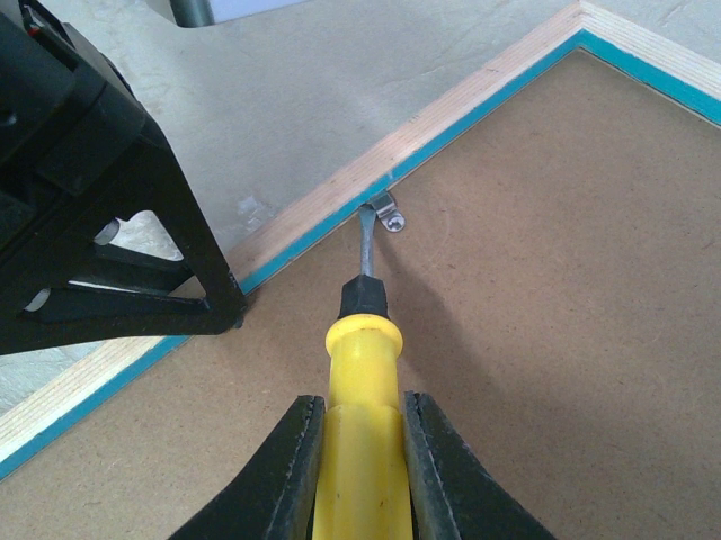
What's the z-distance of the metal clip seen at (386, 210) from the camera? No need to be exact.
Approximately 6 inches.
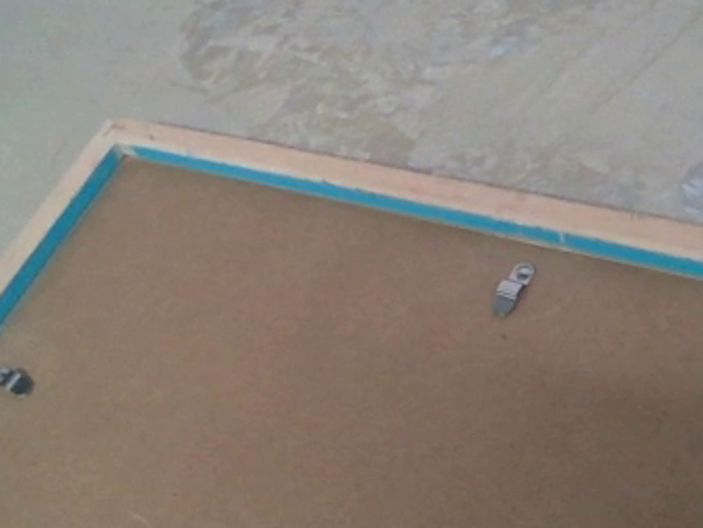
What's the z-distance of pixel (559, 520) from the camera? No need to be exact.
Approximately 9 inches.
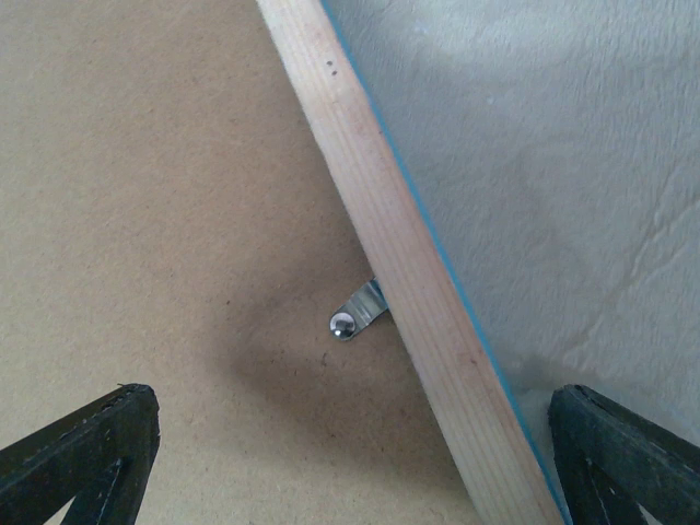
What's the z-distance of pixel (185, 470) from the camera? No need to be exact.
Approximately 5 inches.
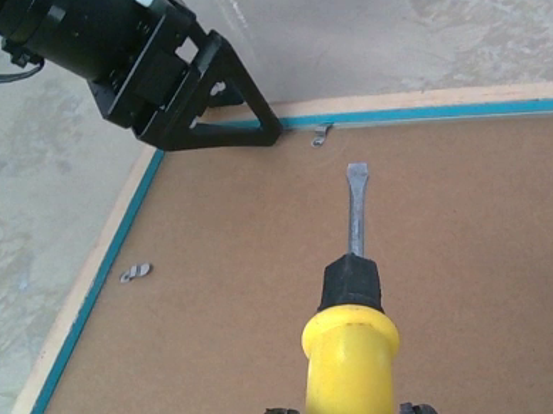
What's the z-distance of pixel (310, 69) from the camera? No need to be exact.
Approximately 16 inches.
